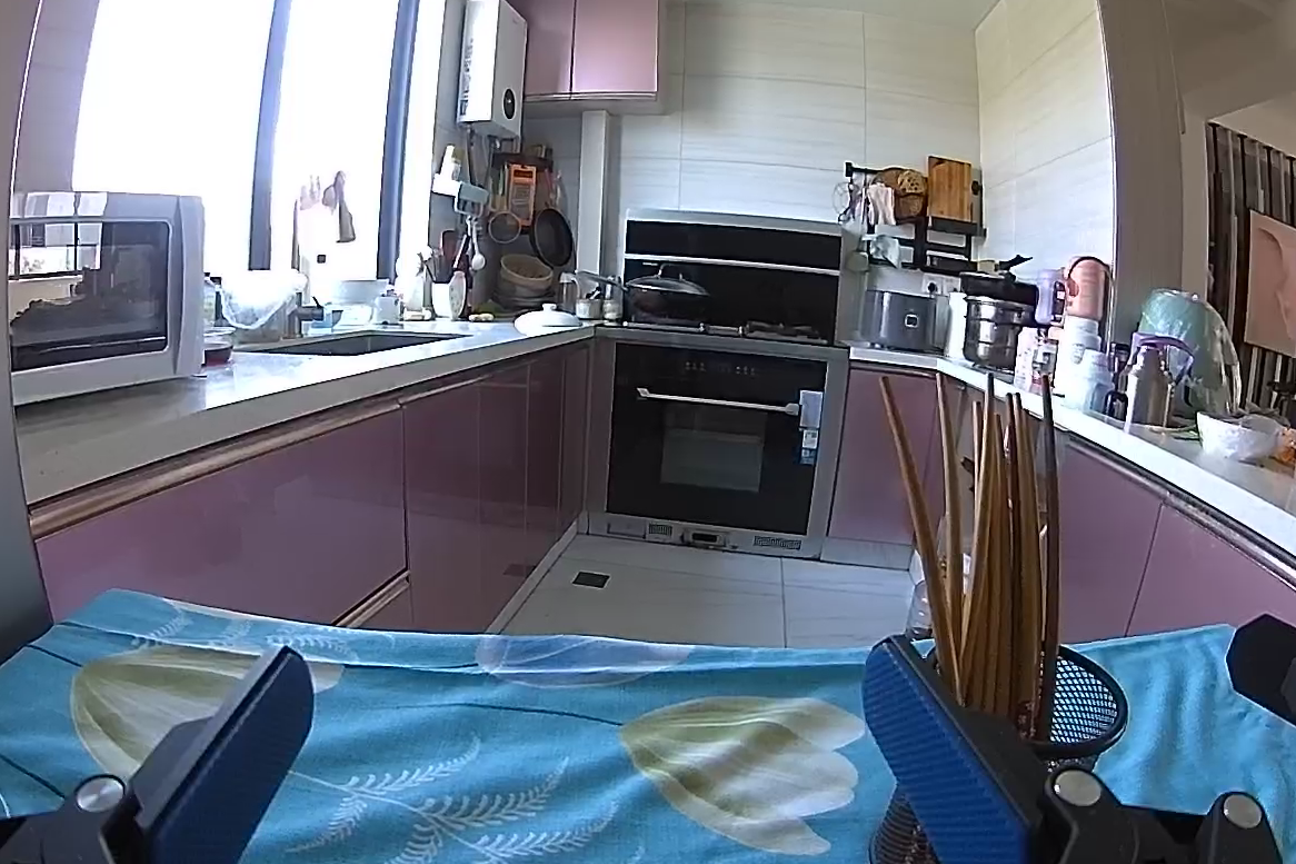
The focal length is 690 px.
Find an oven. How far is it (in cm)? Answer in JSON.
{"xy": [713, 435], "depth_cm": 242.9}
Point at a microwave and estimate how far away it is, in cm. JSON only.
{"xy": [101, 269], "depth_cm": 65.3}
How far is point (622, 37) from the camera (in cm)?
243.1
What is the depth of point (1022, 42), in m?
1.793
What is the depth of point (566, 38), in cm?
248.1
